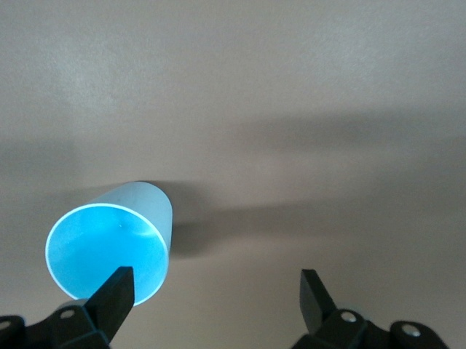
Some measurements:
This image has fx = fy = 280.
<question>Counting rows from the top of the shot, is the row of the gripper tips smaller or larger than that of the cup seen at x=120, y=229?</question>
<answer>larger</answer>
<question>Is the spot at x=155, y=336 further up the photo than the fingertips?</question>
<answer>no</answer>
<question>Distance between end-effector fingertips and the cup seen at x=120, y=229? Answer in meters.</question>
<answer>0.134</answer>
